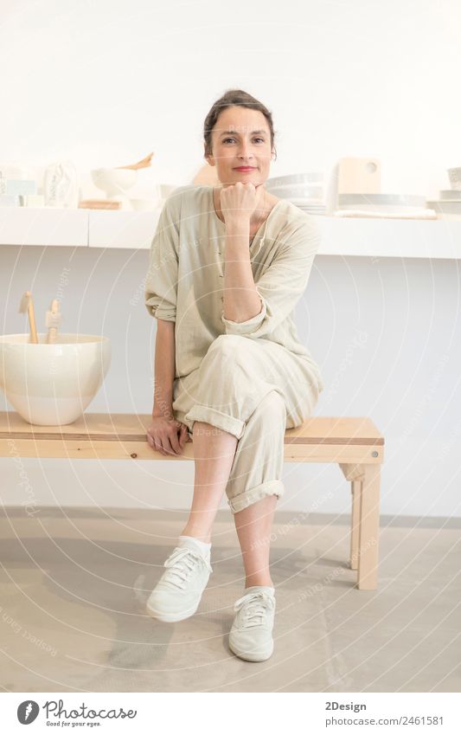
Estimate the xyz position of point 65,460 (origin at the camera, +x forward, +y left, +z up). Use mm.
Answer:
(2102, 377, -213)

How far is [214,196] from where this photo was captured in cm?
162

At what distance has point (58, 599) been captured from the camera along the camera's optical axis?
154 cm

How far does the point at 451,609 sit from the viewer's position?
4.98ft

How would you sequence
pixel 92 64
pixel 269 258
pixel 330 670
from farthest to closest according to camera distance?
pixel 92 64, pixel 269 258, pixel 330 670

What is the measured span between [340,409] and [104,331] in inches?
22.0

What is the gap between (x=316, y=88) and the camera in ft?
6.48

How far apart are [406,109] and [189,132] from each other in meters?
0.47

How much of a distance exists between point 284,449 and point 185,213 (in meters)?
0.45

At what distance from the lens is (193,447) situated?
148 cm

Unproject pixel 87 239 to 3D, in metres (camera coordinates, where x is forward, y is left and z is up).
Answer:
(1.80, 0.28, 0.25)

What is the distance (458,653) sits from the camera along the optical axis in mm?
1353

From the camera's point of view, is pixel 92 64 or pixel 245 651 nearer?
pixel 245 651

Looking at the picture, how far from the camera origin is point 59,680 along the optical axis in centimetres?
124

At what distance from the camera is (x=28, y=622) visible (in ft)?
4.70

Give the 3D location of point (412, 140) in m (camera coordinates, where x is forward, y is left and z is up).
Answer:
(1.98, -0.39, 0.49)

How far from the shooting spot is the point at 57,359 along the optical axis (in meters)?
1.58

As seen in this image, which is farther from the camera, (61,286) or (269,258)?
(61,286)

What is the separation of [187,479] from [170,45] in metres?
0.95

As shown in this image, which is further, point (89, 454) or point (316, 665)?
point (89, 454)

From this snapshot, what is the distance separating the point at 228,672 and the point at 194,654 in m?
0.08

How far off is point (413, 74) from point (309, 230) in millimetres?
623

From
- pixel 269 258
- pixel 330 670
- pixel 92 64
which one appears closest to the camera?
pixel 330 670
